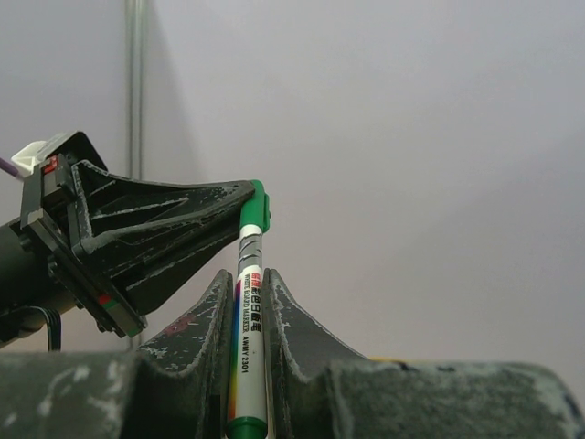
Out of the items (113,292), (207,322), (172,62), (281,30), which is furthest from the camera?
(172,62)

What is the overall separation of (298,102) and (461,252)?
39.6 cm

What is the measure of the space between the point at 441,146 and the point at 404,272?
0.744 ft

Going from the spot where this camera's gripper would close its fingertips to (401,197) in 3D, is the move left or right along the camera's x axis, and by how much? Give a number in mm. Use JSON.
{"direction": "right", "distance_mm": 207}

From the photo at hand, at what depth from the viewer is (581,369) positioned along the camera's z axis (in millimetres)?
656

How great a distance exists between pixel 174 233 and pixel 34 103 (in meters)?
0.642

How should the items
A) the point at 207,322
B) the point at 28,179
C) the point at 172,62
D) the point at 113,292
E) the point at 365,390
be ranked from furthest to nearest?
1. the point at 172,62
2. the point at 28,179
3. the point at 113,292
4. the point at 207,322
5. the point at 365,390

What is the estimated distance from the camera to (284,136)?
77.3cm

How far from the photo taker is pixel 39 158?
23.6 centimetres

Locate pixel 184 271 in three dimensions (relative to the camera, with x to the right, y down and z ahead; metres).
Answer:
(-0.056, 0.026, 0.199)

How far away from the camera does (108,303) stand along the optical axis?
18.6 cm

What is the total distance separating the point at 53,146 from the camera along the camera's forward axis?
252mm

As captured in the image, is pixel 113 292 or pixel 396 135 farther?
pixel 396 135

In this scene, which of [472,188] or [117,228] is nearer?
[117,228]

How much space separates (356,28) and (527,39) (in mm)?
265

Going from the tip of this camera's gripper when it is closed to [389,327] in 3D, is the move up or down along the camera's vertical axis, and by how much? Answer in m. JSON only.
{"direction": "down", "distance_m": 0.181}

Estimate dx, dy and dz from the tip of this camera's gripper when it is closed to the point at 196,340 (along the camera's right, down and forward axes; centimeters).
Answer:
(-0.4, 0.3, -6.9)

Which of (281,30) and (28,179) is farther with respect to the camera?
(281,30)

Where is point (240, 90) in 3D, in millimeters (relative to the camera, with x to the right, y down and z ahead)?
(-105, -260, 791)

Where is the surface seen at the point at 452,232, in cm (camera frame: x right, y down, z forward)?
(27.2, 2.3, 69.5)

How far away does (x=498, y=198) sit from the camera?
2.183 feet

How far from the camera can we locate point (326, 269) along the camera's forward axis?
0.779 meters

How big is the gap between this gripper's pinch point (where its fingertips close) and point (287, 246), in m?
0.654

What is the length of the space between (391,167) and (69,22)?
65.4cm

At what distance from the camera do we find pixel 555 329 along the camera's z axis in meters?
0.662

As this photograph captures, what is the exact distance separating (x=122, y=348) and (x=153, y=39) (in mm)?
715

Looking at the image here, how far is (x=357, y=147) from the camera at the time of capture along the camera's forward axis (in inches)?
28.71
